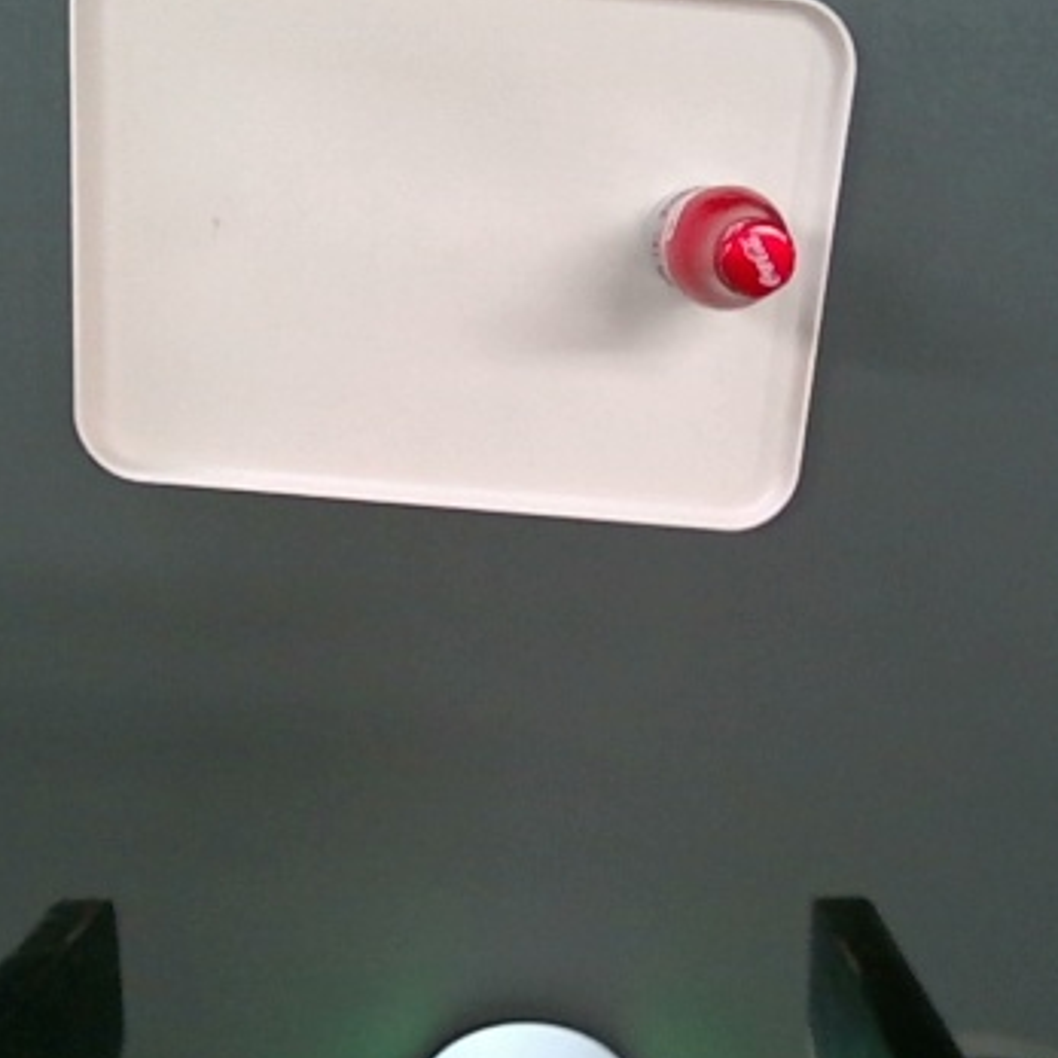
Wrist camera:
Seen from the camera, the bottle lies at a depth of 0.456 meters.
In reality, the bottle is 0.052 meters wide.
